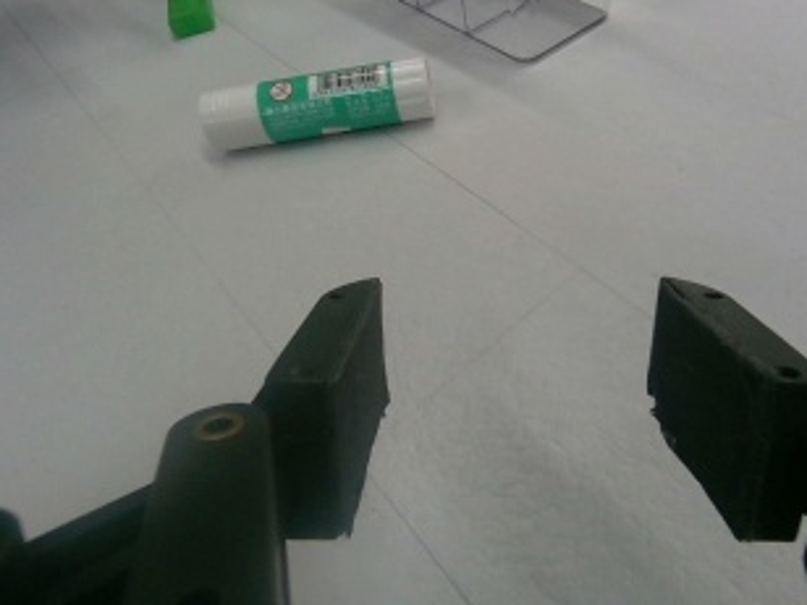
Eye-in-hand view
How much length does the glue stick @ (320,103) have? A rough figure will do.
0.10 meters
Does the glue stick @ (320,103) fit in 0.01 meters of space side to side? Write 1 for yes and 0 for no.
0
